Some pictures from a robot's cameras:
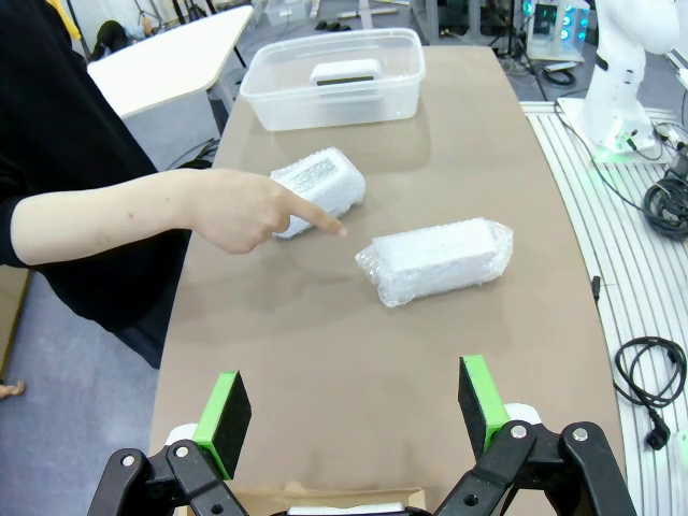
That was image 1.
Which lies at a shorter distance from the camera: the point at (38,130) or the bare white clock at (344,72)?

Going with the point at (38,130).

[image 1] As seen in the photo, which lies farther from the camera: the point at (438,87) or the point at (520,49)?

My answer is the point at (520,49).

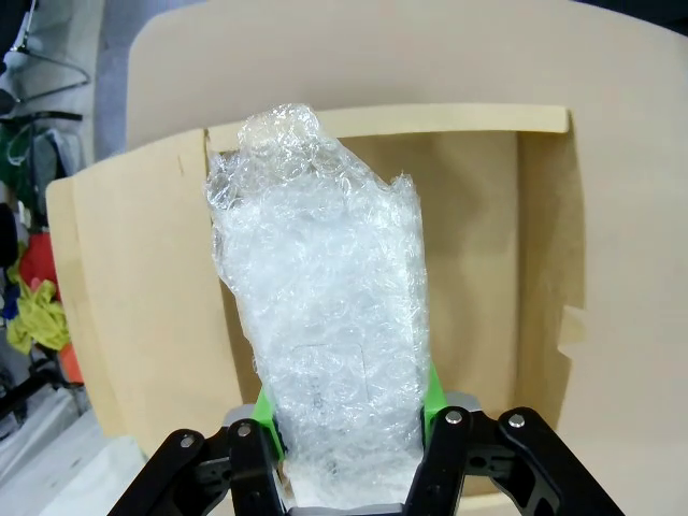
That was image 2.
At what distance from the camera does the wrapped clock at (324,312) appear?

Maybe 103 millimeters.

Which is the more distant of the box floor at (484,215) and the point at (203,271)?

The box floor at (484,215), I'd say.

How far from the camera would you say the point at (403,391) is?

The camera is 109 millimeters from the point at (403,391).

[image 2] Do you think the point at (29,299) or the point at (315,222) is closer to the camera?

The point at (315,222).

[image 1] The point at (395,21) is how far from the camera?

That's 2766 millimeters.

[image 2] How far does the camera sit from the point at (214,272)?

192 millimeters.

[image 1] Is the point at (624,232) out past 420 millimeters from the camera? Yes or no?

yes

